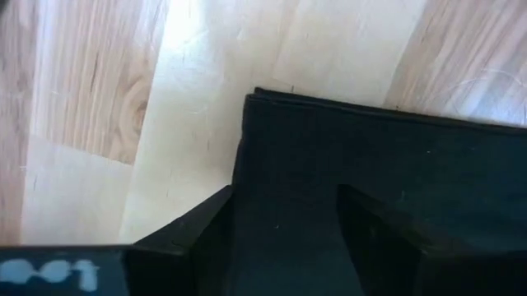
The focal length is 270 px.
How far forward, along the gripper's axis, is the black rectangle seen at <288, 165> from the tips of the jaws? 1.1 centimetres.
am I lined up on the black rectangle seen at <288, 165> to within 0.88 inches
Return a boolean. True
